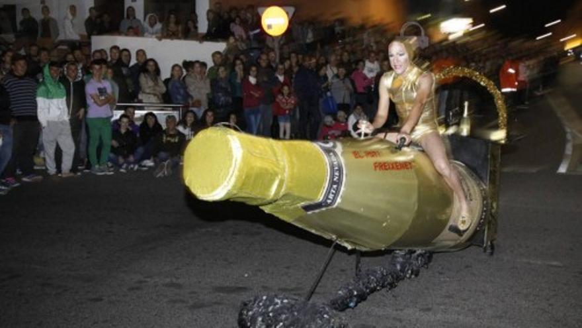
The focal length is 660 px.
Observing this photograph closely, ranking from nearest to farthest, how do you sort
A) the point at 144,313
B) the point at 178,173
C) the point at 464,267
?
the point at 144,313
the point at 464,267
the point at 178,173

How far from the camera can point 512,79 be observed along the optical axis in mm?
18406

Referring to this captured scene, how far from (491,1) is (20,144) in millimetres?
39202

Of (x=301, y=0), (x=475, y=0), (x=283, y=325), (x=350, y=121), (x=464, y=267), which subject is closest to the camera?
(x=283, y=325)

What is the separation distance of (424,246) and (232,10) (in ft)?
41.2

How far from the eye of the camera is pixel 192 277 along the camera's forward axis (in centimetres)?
557

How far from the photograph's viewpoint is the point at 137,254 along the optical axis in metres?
6.29

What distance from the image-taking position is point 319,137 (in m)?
14.2

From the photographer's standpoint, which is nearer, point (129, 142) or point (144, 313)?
point (144, 313)

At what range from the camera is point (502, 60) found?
22672mm

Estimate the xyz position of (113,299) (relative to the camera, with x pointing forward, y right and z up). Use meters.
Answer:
(5.03, -1.36, -1.04)

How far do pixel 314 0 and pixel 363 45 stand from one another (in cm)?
305

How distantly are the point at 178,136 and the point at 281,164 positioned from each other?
8831 millimetres

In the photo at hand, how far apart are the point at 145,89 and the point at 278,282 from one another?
311 inches

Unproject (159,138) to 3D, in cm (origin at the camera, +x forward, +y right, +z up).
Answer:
(1188, -238, 47)

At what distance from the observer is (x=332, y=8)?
21844 mm

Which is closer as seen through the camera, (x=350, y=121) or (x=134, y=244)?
(x=134, y=244)

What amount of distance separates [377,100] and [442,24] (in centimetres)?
1568

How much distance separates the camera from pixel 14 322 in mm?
4582

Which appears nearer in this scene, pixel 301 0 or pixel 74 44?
pixel 74 44

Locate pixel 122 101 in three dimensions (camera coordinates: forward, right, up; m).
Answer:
(12.15, -3.12, 1.16)

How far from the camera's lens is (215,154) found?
3117mm

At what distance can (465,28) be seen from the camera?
3316cm
